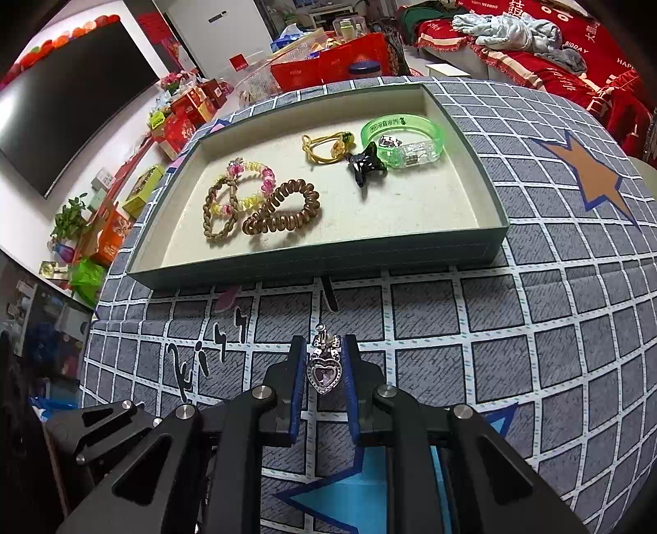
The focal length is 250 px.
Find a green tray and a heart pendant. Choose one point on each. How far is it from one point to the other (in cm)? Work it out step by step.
Green tray: pixel (320, 257), depth ~ 14.1 cm
Heart pendant: pixel (325, 372), depth ~ 12.3 cm
Offset in the image plane ~ 6.0 cm
Depth offset = 14.1 - 12.3 = 1.8 cm
Distance = sqrt(offset in the image plane**2 + depth offset**2) = sqrt(6.0**2 + 1.8**2) = 6.3 cm
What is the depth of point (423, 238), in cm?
11.9
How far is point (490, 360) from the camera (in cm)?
11.0
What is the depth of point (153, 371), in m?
0.167
